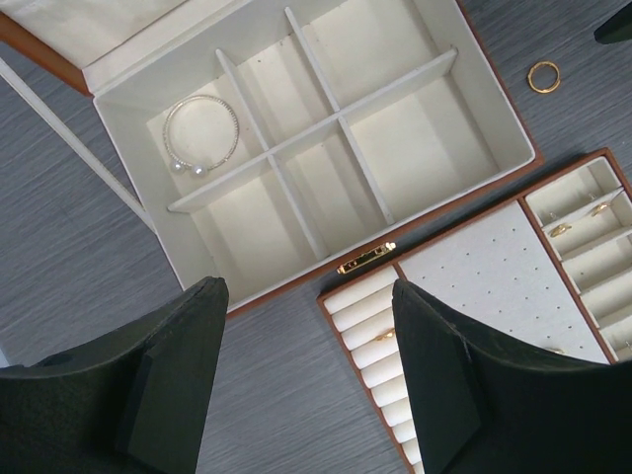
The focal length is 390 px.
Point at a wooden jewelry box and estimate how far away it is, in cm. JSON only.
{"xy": [371, 106], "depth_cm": 26.1}
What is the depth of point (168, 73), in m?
0.26
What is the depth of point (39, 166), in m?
0.33
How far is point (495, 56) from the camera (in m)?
0.27
